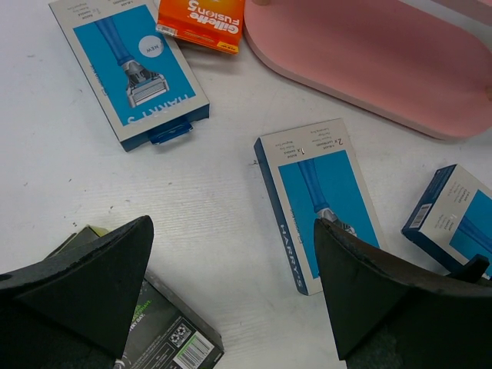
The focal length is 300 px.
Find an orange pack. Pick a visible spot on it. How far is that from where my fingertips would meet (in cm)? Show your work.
Where the fingertips would meet: at (234, 222), depth ≈ 14.9 cm
Orange pack: at (211, 23), depth ≈ 35.5 cm
Ahead = object depth − fingertip depth = 35.5 − 14.9 = 20.6 cm
Right of the fingertips ≈ -3.4 cm
Down from the fingertips ≈ -21.1 cm
Distance = √(ahead² + right² + down²) = √(20.6² + (-3.4)² + (-21.1)²) = 29.7 cm
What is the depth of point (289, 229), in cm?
33.9
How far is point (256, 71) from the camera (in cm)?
40.8
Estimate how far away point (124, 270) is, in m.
0.114
